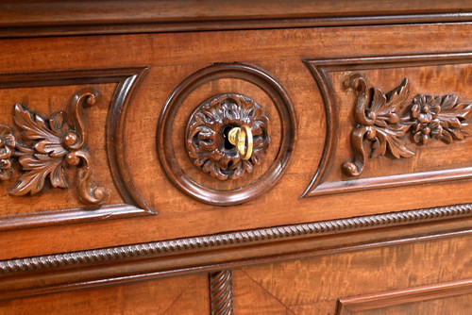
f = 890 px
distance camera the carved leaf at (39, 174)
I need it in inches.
24.6 inches
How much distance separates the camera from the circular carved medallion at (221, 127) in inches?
25.7 inches
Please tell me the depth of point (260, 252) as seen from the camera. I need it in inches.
27.5 inches
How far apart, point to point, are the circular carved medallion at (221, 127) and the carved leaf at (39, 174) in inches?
5.3 inches
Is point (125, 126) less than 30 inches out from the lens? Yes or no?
Yes
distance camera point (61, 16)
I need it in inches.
23.4 inches
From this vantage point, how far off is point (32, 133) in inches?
24.3 inches
